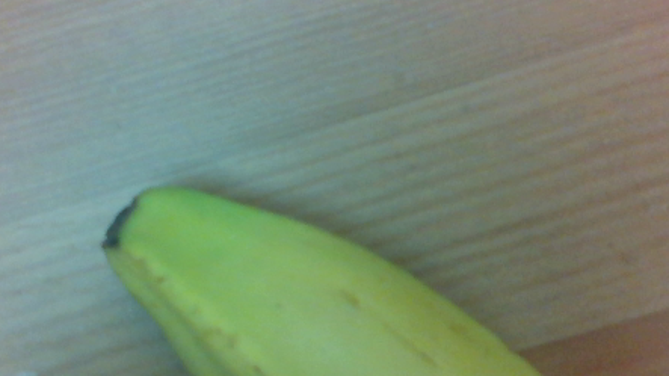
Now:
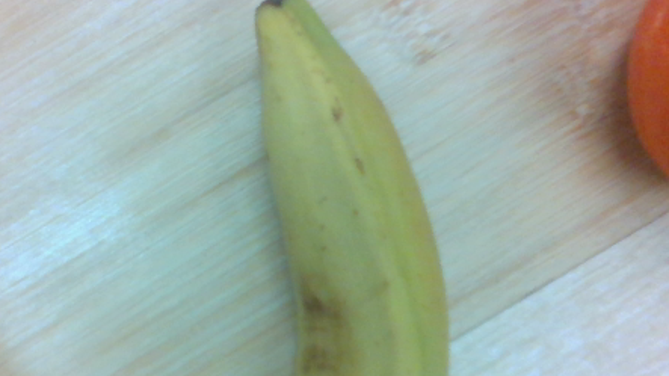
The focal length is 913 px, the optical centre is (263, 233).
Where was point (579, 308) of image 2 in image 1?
out of view
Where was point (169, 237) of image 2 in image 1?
out of view
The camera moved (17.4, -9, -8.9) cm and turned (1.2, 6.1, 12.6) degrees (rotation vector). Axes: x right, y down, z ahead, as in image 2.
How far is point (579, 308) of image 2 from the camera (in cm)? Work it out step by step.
Match in image 1: out of view, so can't triangulate
Depth by eye ≈ 25.0 cm
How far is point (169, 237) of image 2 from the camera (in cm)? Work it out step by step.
Match in image 1: out of view, so can't triangulate
Depth by eye ≈ 24.2 cm
